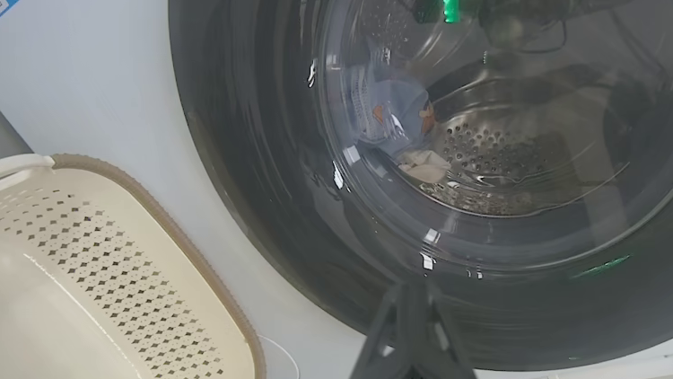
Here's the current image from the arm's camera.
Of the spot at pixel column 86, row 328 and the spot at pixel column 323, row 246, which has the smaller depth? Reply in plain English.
That would be the spot at pixel column 323, row 246.

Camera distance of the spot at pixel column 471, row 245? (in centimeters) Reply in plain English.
About 38.2 centimeters from the camera.

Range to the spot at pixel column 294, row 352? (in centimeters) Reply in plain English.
Its depth is about 49.6 centimeters.

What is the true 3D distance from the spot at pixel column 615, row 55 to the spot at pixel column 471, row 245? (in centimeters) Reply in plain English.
Approximately 19.2 centimeters.

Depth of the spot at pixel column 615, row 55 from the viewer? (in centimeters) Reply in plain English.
Somewhere near 27.9 centimeters.

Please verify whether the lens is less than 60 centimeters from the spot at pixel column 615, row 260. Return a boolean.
True

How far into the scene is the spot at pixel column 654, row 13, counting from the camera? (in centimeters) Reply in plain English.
The camera is 25.7 centimeters from the spot at pixel column 654, row 13.

